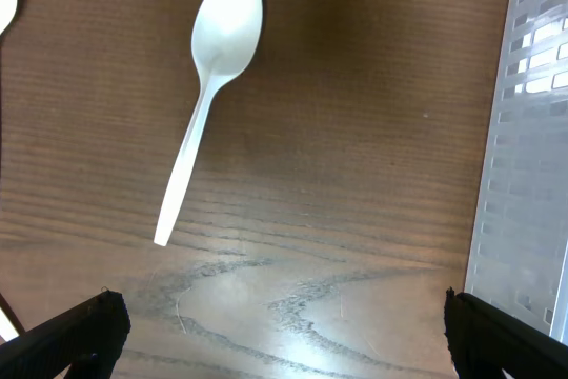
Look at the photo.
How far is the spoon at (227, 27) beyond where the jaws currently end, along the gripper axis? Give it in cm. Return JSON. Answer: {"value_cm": 14.9}
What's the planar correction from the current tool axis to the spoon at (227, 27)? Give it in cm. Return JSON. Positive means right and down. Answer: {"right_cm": -3.1, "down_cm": -7.0}
